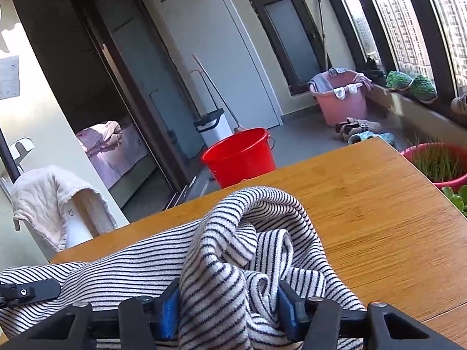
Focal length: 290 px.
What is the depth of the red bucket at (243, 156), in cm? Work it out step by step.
Physical span ≈ 28.3 cm
Edges: (209, 168), (269, 146)
Span in pixels = √((269 − 209)² + (168 − 146)²) = 64 px
Depth = focal length × physical span / span in pixels = 290 × 28.3 / 64 = 128.2 cm
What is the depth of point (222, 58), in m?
2.180
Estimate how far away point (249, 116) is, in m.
2.421
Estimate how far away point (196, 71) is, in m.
2.249
